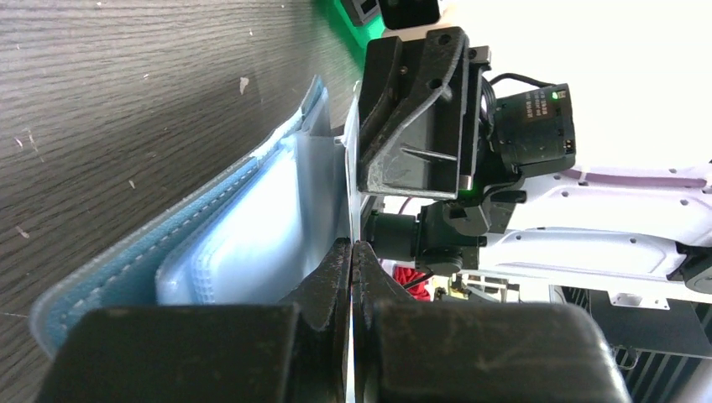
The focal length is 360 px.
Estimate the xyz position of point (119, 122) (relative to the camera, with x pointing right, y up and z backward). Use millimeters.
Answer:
(-75, 26, -114)

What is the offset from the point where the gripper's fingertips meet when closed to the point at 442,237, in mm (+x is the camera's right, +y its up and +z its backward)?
(106, -22, -281)

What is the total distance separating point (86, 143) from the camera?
0.10m

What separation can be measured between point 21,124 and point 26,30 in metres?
0.02

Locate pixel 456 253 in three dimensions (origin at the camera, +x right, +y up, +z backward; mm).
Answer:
(117, -58, -423)

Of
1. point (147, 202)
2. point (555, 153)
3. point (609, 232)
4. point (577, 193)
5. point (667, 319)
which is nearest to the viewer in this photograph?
point (147, 202)

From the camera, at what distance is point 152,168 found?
0.420ft

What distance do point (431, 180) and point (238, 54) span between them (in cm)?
11.9

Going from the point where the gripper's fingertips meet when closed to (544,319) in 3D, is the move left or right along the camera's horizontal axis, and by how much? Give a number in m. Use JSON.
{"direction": "right", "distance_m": 0.020}

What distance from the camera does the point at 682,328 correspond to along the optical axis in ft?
2.68

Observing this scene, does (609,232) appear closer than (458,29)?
No

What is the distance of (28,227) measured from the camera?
0.09m

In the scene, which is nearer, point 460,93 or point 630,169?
point 460,93

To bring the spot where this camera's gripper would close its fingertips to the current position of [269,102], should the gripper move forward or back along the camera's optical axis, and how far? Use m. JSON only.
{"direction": "forward", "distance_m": 0.059}

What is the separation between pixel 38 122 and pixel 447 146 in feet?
0.58

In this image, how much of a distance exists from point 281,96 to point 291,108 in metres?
0.01

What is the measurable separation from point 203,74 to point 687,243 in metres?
0.42

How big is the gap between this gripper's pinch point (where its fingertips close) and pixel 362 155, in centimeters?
4.4

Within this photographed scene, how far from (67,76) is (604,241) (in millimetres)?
437

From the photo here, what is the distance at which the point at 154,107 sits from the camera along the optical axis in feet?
0.41

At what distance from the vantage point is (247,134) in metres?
0.19

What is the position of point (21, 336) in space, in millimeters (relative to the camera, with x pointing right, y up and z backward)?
(-84, -33, -91)

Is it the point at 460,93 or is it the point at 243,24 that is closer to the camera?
the point at 243,24

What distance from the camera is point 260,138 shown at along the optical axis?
0.20 meters

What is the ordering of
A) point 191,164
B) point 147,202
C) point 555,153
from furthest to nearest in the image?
point 555,153, point 191,164, point 147,202

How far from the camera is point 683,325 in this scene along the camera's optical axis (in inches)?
32.29

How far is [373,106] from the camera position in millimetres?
200
